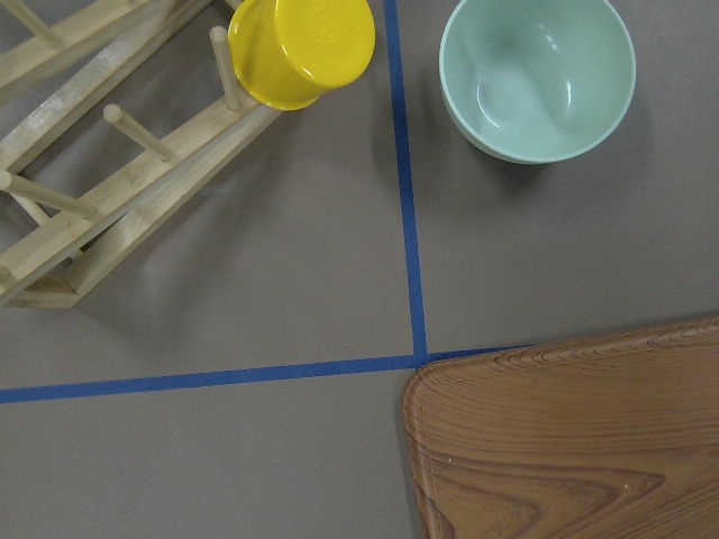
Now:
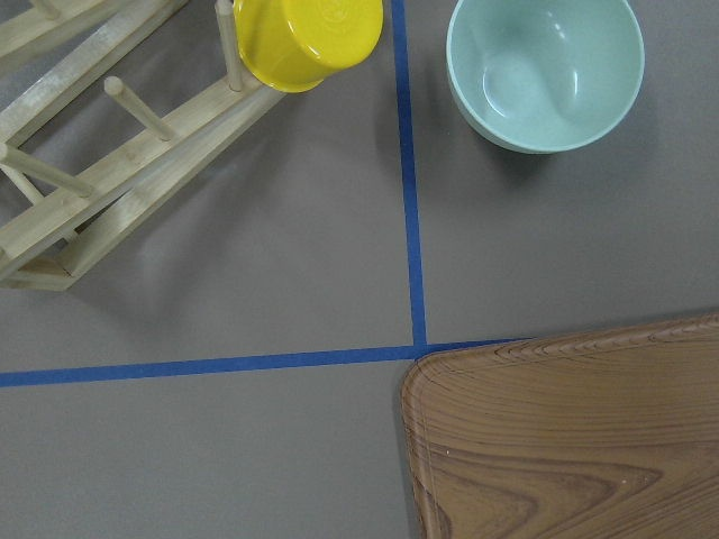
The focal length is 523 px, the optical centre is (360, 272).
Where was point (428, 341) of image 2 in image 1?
[429, 350]
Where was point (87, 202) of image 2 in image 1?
[90, 223]
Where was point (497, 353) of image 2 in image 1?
[497, 361]
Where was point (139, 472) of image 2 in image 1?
[147, 484]
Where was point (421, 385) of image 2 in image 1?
[422, 394]
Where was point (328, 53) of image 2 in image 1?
[322, 73]
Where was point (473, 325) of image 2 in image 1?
[473, 333]
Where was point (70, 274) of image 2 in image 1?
[75, 292]
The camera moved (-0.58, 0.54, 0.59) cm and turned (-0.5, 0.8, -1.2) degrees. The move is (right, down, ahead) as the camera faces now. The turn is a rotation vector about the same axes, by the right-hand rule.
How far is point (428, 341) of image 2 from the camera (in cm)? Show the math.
In image 1: (429, 350)
Lens distortion: small
Corrected for the turn = (429, 350) rotated by (0.5, -0.8, 1.2) degrees = (420, 347)
Shift in x = 420 − 428 = -8 px, too small to triangulate
Estimated depth ≈ 38.8 cm
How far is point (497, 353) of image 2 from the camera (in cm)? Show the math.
In image 1: (497, 361)
Lens distortion: small
Corrected for the turn = (497, 361) rotated by (0.5, -0.8, 1.2) degrees = (487, 359)
Shift in x = 487 − 497 = -10 px
Pixels from centre = 487 − 360 = 127 px
Depth = (focal length × move right − pixels from centre × move ahead) / shift = (523 × (-0.58) − 127 × 0.59) / (-10) = (-303.34 − 74.93) / (-10) = -378.27 / (-10) = 37.8 cm
